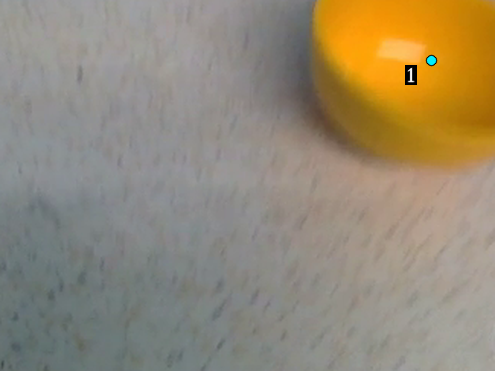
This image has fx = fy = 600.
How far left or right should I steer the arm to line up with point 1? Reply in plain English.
Best guess: 11.5 cm right.
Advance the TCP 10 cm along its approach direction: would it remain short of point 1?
yes
